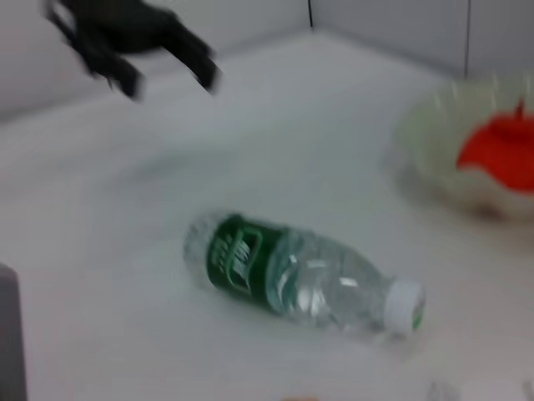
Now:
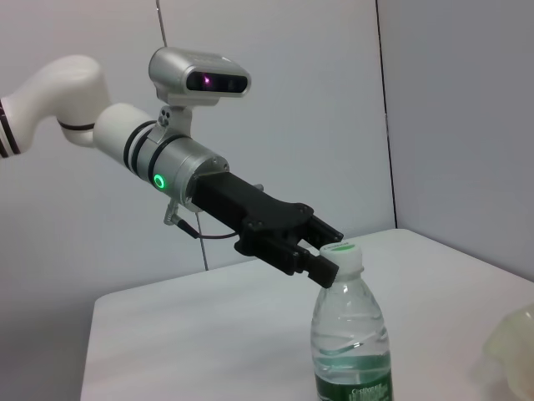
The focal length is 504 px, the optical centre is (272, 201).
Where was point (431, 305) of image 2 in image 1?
[345, 107]
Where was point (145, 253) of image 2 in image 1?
[38, 75]
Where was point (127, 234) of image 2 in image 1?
[12, 54]
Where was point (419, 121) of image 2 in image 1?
out of view
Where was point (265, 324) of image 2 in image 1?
[180, 139]
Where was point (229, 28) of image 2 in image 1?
out of view
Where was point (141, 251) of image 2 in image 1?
[33, 73]
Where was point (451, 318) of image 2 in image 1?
[364, 117]
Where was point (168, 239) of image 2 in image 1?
[62, 58]
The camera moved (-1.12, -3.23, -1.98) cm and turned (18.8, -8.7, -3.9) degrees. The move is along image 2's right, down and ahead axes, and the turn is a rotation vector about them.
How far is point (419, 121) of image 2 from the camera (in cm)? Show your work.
Same point in image 1: out of view, so can't triangulate
Estimated depth ≈ 90.0 cm
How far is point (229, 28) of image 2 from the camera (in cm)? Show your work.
Same point in image 1: out of view, so can't triangulate
Estimated depth ≈ 87.6 cm
